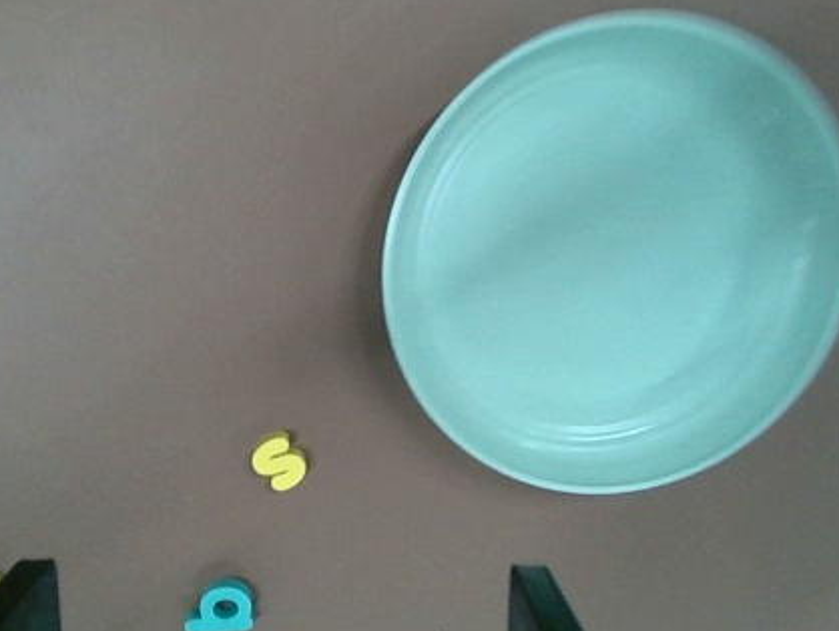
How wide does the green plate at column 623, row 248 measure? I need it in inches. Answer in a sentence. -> Measured across, the green plate at column 623, row 248 comes to 7.8in.
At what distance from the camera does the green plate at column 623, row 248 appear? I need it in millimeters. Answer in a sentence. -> The z-distance from the camera to the green plate at column 623, row 248 is 334mm.
